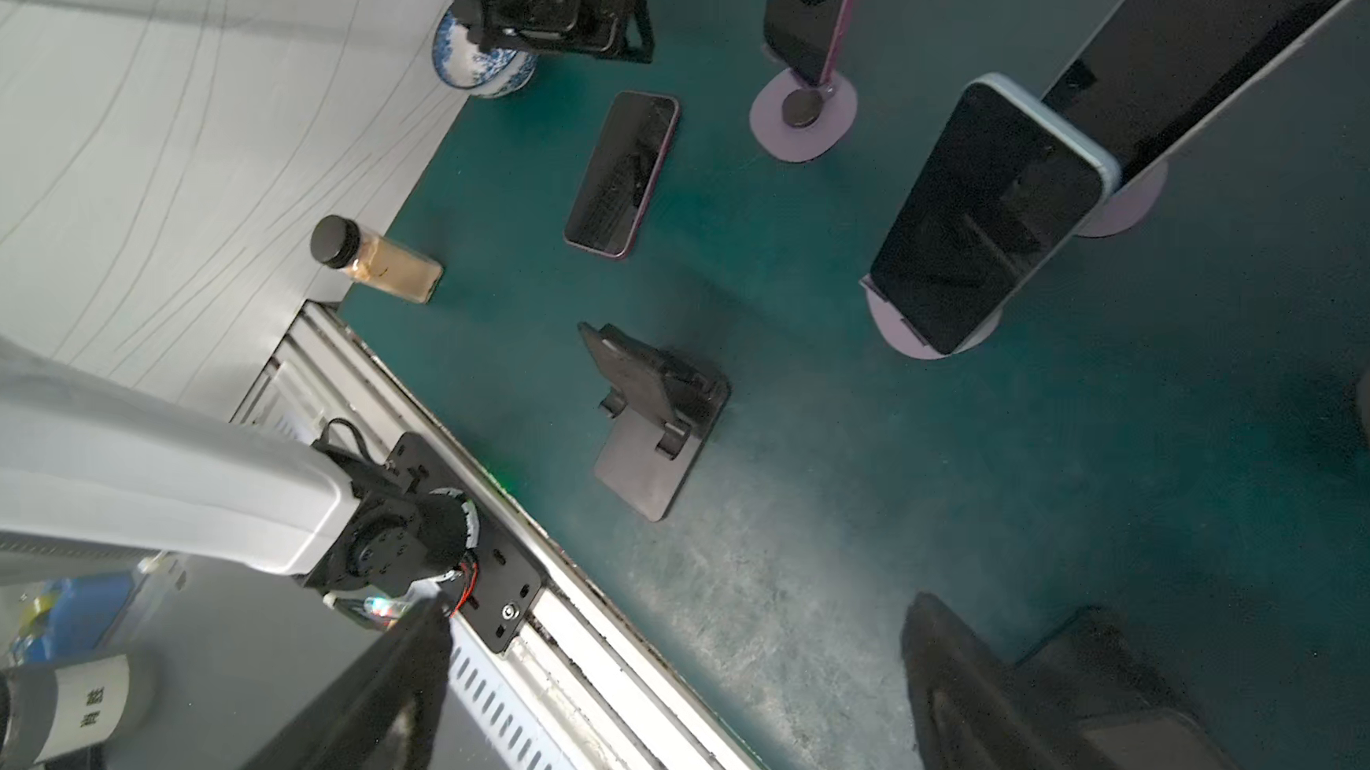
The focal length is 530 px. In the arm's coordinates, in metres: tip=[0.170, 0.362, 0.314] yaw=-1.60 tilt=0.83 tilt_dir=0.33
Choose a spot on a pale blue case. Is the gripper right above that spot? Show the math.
Pale blue case: pixel (980, 219)
Going straight down, the gripper lands at: (831, 540)
Gap right in the image ≈ 0.093 m
Gap up in the image ≈ 0.143 m
Image right, in the arm's axes = (cos(yaw), sin(yaw)) = (cos(-1.60), sin(-1.60)) = (-0.029, -1.000)
Image up, in the arm's axes = (-sin(yaw), cos(yaw)) = (1.000, -0.029)
Move = gap right × image right + gap up × image up = 0.093 × (-0.029, -1.000) + 0.143 × (1.000, -0.029) = (0.140, -0.097) m
New position = tip + move = (0.170, 0.362) + (0.140, -0.097) = (0.310, 0.265) m
Distance to move = √(0.140² + (-0.097)²) = 0.170 m
Lined up (within 0.02 m)? 0.170 ≥ 0.02, so no
